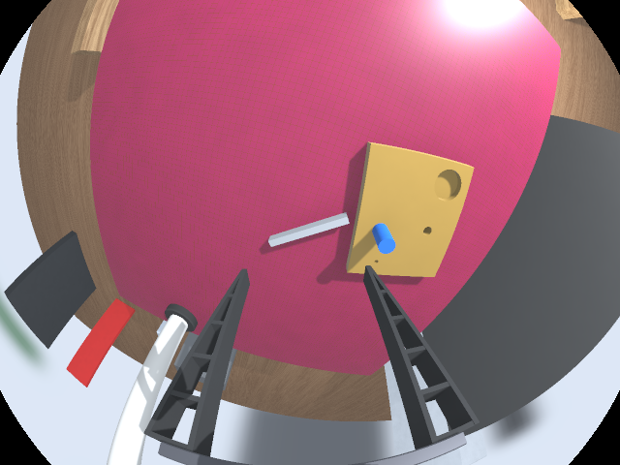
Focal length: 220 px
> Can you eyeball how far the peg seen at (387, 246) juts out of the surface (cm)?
4.1
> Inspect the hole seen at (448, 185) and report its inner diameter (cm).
4.5
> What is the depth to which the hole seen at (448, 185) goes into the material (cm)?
1.0
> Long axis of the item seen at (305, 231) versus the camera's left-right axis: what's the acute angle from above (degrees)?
21
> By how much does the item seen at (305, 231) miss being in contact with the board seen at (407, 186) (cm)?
1.0
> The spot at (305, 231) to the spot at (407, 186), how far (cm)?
14.9
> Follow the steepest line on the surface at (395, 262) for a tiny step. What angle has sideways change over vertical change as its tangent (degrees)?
90
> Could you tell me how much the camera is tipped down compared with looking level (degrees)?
61
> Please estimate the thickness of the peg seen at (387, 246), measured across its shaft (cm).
2.2
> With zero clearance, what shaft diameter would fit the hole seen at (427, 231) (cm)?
1.4
